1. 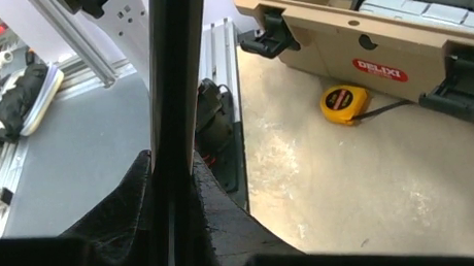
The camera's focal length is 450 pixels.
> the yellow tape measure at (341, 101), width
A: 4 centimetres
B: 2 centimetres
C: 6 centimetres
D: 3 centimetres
C
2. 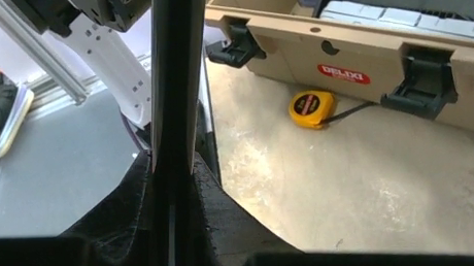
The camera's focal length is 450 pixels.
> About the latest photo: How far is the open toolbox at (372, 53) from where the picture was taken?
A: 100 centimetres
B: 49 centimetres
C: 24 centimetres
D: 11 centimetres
B
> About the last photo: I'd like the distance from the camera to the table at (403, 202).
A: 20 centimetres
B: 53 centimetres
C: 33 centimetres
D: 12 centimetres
B
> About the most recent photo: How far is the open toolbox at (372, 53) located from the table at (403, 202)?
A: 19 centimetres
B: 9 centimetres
A
